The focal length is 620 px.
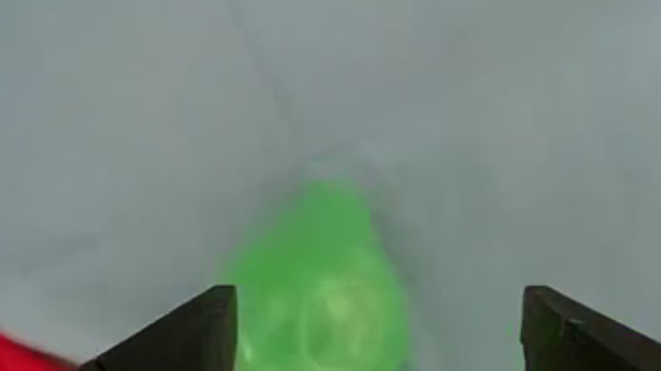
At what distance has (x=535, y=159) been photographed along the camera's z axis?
0.567 ft

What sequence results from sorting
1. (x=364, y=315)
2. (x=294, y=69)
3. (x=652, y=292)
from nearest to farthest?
(x=364, y=315), (x=652, y=292), (x=294, y=69)

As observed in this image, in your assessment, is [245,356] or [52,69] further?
[52,69]

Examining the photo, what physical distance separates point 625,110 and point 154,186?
13.8 cm

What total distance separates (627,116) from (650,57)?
0.060 feet

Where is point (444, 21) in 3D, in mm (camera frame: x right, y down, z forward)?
(33, -48, 183)

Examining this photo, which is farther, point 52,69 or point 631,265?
point 52,69

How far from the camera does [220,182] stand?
183 mm

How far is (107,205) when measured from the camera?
7.35 inches

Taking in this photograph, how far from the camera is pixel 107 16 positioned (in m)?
0.198

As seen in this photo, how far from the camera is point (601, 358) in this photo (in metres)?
0.078

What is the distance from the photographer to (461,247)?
171 mm

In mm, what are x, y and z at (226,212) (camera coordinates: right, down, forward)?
(-31, 8, 181)

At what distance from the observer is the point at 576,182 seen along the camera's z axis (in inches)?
6.71

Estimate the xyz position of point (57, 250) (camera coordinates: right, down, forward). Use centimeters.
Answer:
(-8.3, 2.0, 18.5)

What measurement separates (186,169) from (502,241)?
3.73 inches

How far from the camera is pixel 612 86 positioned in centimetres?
17.4

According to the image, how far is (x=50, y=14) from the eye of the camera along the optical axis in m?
0.201

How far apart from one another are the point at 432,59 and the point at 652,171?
0.068 meters

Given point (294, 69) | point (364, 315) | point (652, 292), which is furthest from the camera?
point (294, 69)

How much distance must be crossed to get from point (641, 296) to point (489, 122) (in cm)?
6.2

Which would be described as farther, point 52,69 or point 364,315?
point 52,69

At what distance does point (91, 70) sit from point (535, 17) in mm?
137
